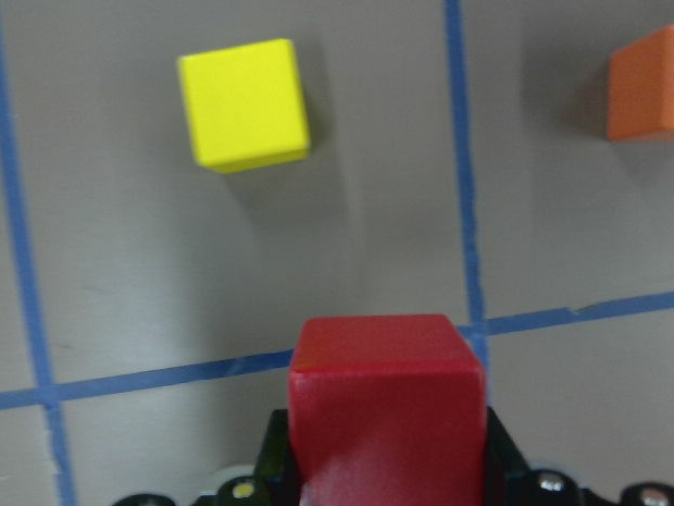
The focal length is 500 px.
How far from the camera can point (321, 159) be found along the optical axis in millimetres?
265

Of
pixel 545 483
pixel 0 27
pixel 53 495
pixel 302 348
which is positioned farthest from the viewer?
pixel 53 495

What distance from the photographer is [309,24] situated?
0.258 meters

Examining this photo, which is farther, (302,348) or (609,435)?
(609,435)

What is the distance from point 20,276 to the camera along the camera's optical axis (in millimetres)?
265

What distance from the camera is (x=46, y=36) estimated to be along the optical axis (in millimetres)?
253

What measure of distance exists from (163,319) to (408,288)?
0.132m

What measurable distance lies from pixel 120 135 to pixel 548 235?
0.764 feet

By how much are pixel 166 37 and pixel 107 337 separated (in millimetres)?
159

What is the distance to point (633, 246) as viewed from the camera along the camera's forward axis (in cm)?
27.6

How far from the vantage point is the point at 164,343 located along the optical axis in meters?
0.271

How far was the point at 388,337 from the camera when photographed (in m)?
0.147

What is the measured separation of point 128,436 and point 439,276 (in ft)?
0.625

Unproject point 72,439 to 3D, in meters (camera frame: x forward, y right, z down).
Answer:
(0.274, -0.144, 0.101)

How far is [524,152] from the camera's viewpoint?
0.880 feet

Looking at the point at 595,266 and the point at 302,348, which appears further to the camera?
the point at 595,266

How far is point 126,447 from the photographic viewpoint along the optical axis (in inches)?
10.87

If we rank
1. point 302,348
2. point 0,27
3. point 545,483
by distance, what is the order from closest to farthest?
point 545,483 → point 302,348 → point 0,27

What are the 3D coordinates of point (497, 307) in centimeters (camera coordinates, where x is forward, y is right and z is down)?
(27.6, 8.8, 3.0)

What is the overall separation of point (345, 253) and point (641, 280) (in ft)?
0.546

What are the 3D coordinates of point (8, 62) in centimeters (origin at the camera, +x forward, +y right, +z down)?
(25.4, -16.6, -9.6)

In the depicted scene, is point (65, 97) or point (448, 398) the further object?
point (65, 97)

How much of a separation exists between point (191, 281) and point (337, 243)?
0.263ft
